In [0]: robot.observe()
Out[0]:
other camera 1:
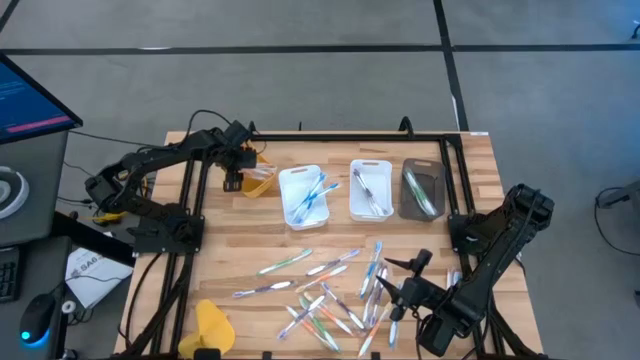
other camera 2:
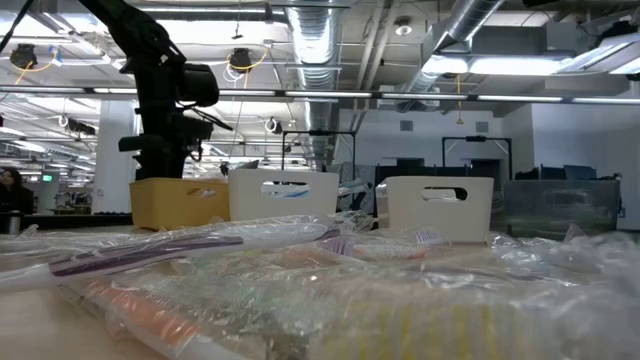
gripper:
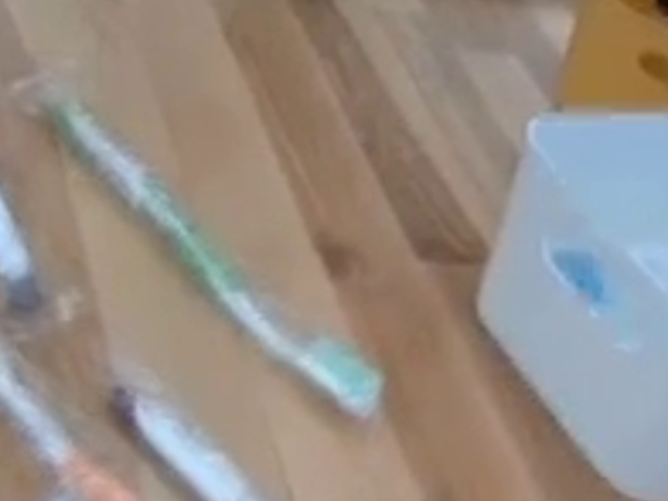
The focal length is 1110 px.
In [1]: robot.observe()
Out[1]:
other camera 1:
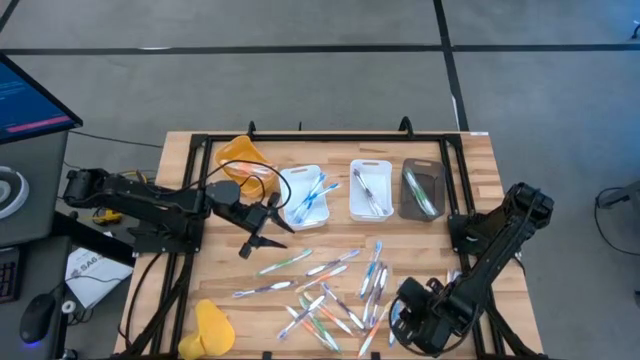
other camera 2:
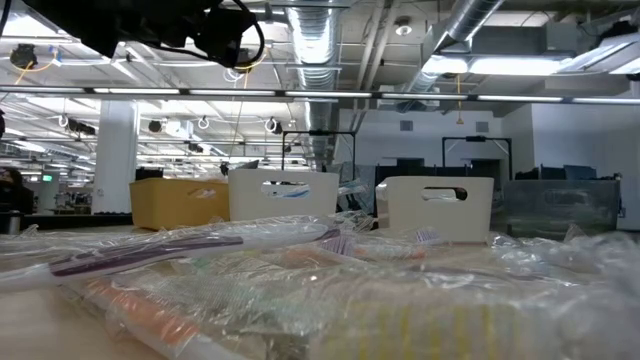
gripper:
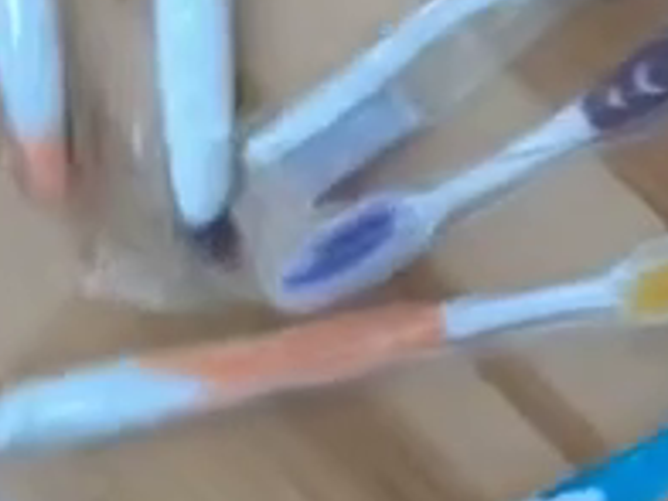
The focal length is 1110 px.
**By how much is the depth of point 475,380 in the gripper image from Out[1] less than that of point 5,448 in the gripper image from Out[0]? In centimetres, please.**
13.3 cm

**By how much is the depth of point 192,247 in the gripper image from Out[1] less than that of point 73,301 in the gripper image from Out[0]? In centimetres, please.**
16.4 cm

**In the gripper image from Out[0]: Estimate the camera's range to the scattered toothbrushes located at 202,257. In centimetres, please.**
41.7 cm

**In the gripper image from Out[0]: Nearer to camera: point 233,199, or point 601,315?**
point 601,315

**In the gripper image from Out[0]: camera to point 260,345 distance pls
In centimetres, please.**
39.8 cm

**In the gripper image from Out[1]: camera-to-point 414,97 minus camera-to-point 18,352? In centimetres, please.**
-4.0 cm

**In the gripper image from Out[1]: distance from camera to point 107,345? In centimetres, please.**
23.5 cm

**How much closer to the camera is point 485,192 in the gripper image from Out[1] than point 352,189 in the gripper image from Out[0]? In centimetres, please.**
29.2 cm

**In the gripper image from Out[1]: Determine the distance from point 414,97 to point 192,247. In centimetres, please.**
5.4 cm

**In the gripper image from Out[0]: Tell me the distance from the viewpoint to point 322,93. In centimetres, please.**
54.7 cm

